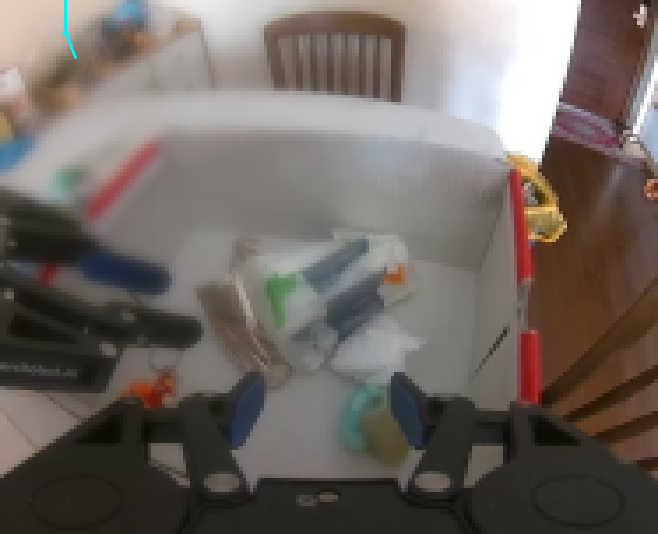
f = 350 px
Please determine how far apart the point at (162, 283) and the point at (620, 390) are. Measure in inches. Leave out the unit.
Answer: 20.1
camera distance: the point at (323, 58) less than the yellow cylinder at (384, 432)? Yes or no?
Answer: no
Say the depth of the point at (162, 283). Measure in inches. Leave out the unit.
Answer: 7.6
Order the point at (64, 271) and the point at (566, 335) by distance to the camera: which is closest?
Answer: point at (64, 271)
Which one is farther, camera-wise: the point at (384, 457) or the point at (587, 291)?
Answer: point at (587, 291)
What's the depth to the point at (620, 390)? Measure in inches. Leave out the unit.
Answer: 12.6
